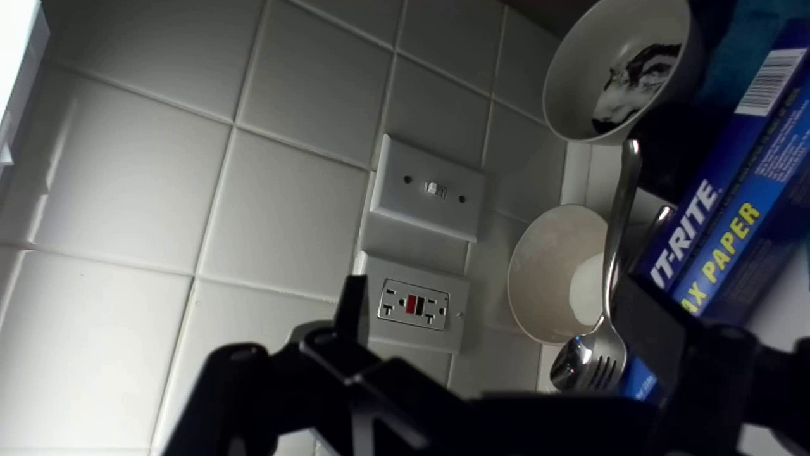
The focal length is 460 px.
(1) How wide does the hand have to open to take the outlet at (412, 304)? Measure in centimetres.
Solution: 3.2 centimetres
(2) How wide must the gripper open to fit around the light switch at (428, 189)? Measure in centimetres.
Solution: Around 6.6 centimetres across.
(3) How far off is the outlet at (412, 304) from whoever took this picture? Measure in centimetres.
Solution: It's roughly 39.6 centimetres from the lens.
